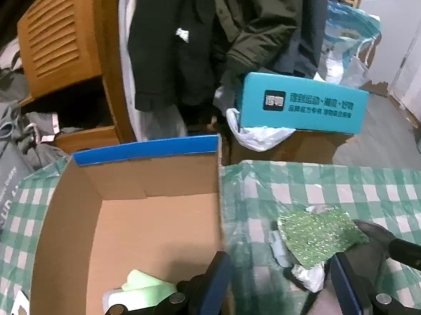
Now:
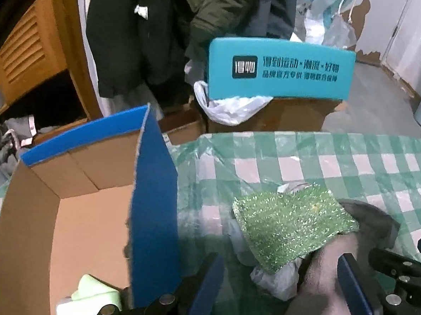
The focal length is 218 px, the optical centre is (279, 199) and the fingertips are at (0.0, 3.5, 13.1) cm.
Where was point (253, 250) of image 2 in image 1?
[294, 253]
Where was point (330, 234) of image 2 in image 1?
[348, 244]
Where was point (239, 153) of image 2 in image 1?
[275, 179]
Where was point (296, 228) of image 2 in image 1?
[325, 238]
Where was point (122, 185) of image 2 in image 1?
[172, 195]
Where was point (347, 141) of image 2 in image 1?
[359, 173]
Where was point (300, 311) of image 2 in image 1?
[325, 301]
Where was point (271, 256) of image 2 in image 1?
[308, 257]
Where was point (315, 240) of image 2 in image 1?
[337, 248]
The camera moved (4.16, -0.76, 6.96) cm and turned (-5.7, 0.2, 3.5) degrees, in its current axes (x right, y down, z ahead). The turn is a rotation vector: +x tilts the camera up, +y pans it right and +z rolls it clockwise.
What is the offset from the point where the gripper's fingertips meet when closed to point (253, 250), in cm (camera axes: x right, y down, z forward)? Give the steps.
In image 1: (294, 253)
Lens distortion: small
Corrected for the turn = (294, 253) rotated by (5.7, -0.2, -3.5) degrees = (296, 229)
Disparity in x = 296 - 253 = 43 px
Pixels from centre = 296 - 279 = 17 px
Depth = (focal length × move right - pixels from centre × move ahead) / disparity = (218 × 4.16 - 17 × 6.96) / 43 = (906.88 - 118.32) / 43 = 788.56 / 43 = 18.3 cm
Right of the camera = (x - centre x) × depth / focal length = (253 - 279) × 18.3 / 218 = -2.2 cm
Down from the camera = (y - centre y) × depth / focal length = (250 - 199) × 18.3 / 218 = 4.3 cm
From the fingertips = (right, down, depth) - fingertips = (-2.2, 4.3, 18.3) - (0.0, 3.5, 13.1) = (-2.2, 0.8, 5.2) cm
Between the fingers? no
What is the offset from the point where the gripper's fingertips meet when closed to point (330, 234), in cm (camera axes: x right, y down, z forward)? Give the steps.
In image 1: (348, 244)
Lens distortion: too large to triangulate
Estimated depth ≈ 19.3 cm
Right of the camera ≈ 4.7 cm
Down from the camera ≈ 3.2 cm
From the fingertips = (right, down, depth) - fingertips = (4.7, 3.2, 19.3) - (0.0, 3.5, 13.1) = (4.7, -0.3, 6.2) cm
Between the fingers? no
